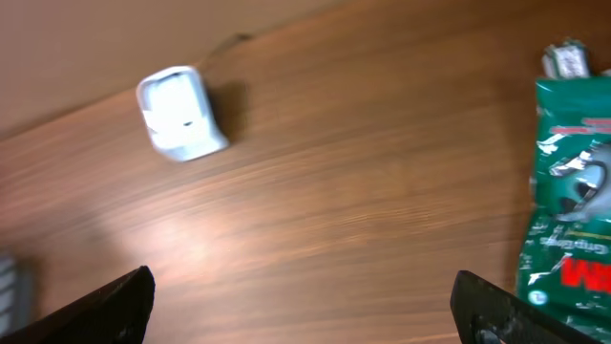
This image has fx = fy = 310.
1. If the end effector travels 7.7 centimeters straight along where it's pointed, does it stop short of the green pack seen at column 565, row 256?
Yes
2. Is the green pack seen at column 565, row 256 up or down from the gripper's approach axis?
Down
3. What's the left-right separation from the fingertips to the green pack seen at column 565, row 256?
Right: 28.0 centimeters
